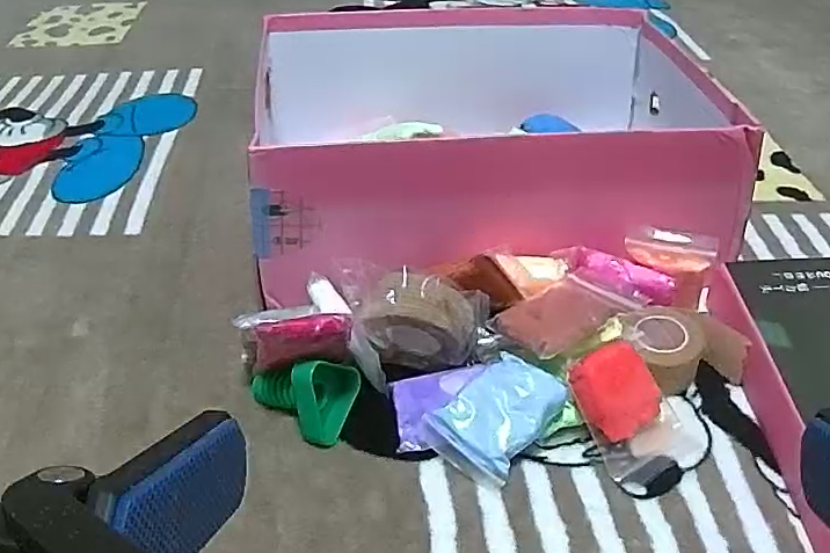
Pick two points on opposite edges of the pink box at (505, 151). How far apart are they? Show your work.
Real span: about 27.6 cm
Opposite edges: (250, 162), (761, 141)
Span in the image = sqrt((761 - 250)^2 + (162 - 141)^2) = 511 px
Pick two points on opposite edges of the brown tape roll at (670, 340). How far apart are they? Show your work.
Real span: about 4.4 cm
Opposite edges: (655, 311), (683, 392)
Span in the image = sqrt((683 - 655)^2 + (392 - 311)^2) = 86 px
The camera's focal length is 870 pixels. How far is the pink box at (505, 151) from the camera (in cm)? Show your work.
Depth = focal length * real span / span in the image = 870 * 27.6 / 511 = 47.0 cm
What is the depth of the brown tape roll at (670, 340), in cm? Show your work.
Depth = focal length * real span / span in the image = 870 * 4.4 / 86 = 44.5 cm
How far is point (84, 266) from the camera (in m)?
0.484
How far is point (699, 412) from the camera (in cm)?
42.6
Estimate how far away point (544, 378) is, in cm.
39.1
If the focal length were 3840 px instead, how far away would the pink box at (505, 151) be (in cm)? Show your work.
Depth = focal length * real span / span in the image = 3840 * 27.6 / 511 = 207.4 cm
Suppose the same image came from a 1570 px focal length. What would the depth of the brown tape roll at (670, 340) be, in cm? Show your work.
Depth = focal length * real span / span in the image = 1570 * 4.4 / 86 = 80.3 cm
